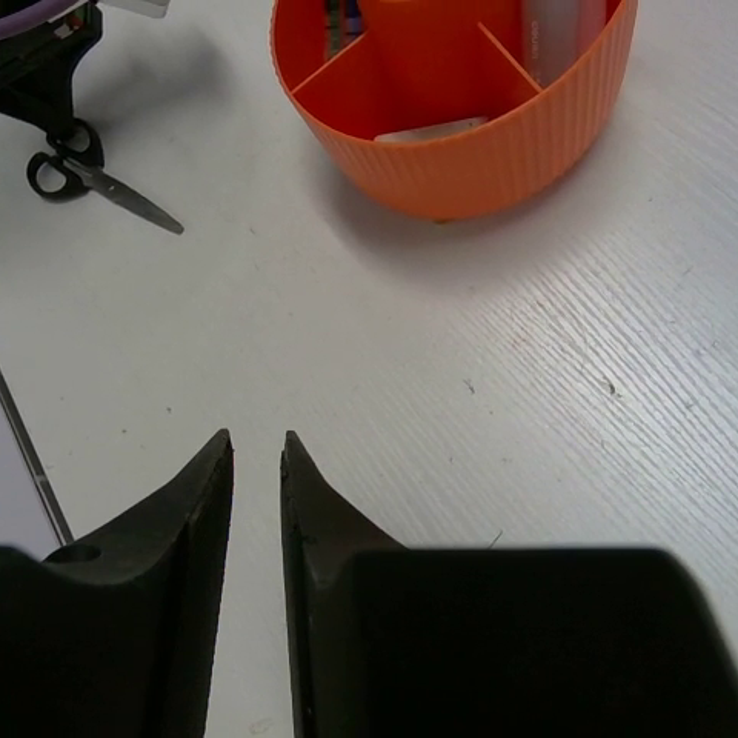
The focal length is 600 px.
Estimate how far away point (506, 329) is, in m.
0.29
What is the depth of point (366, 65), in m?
0.26
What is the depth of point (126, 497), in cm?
36.6
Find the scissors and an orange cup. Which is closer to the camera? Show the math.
Scissors: pixel (82, 165), depth ≈ 43.4 cm
Orange cup: pixel (429, 62), depth ≈ 24.0 cm
Compare the depths: 24.0 < 43.4
Closer to the camera: orange cup
